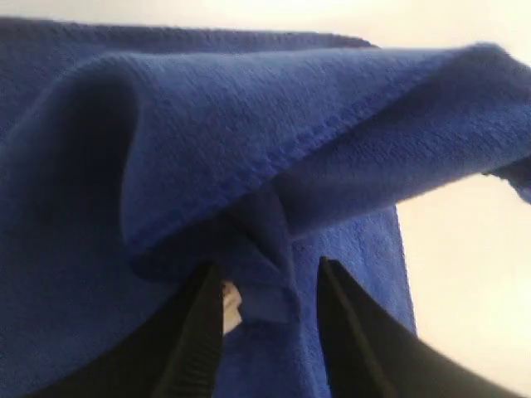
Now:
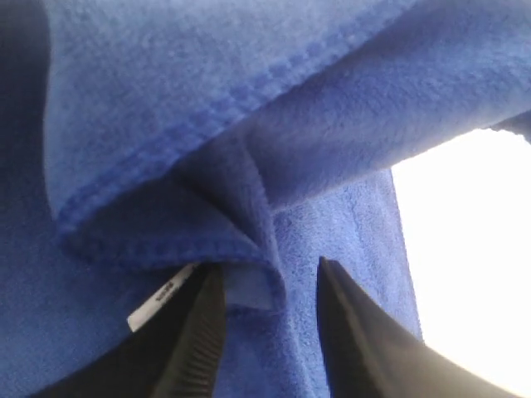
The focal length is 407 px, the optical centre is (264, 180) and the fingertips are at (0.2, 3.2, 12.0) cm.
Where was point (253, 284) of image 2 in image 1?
[272, 301]
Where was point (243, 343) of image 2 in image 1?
[260, 352]
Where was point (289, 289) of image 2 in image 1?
[301, 307]
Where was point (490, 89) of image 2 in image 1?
[474, 149]
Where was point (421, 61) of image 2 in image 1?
[419, 125]
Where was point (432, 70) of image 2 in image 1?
[427, 133]
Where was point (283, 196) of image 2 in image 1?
[301, 227]
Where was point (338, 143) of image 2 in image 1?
[349, 187]
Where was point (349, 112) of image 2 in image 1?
[359, 164]
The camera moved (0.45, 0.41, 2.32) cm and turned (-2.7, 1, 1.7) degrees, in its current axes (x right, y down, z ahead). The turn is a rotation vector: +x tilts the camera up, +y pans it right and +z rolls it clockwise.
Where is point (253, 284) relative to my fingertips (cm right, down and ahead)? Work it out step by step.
In image 1: (272, 301)
Lens distortion: small
With the camera's turn undone = (272, 301) rotated by (2.7, -1, -1.7) degrees = (268, 280)
Disparity in x = 268 − 253 = 15 px
Pixels from centre = 268 − 264 = 4 px
Depth = (focal length × move right − pixels from centre × move ahead) / disparity = (407 × 0.45 − 4 × 2.32) / 15 = (183.15 − 9.28) / 15 = 173.87 / 15 = 11.6 cm
Right of the camera = (x − centre x) × depth / focal length = (253 − 264) × 11.6 / 407 = -0.3 cm
Down from the camera = (y − centre y) × depth / focal length = (284 − 180) × 11.6 / 407 = 3.0 cm
From the fingertips = (right, down, depth) − fingertips = (-0.3, 3.0, 11.6) − (0.2, 3.2, 12.0) = (-0.5, -0.2, -0.4) cm
If I closed now, would that point be between the fingertips? yes
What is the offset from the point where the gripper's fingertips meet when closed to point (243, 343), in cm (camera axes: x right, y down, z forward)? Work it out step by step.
In image 1: (260, 352)
Lens distortion: small
With the camera's turn undone = (260, 352) rotated by (2.7, -1, -1.7) degrees = (258, 330)
Disparity in x = 258 − 243 = 15 px
Pixels from centre = 258 − 264 = -6 px
Depth = (focal length × move right − pixels from centre × move ahead) / disparity = (407 × 0.45 − (-6) × 2.32) / 15 = (183.15 − (-13.92)) / 15 = 197.07 / 15 = 13.1 cm
Right of the camera = (x − centre x) × depth / focal length = (243 − 264) × 13.1 / 407 = -0.7 cm
Down from the camera = (y − centre y) × depth / focal length = (343 − 180) × 13.1 / 407 = 5.2 cm
From the fingertips = (right, down, depth) − fingertips = (-0.7, 5.2, 13.1) − (0.2, 3.2, 12.0) = (-0.9, 2.0, 1.1) cm
If I closed now, would that point be between the fingertips? no
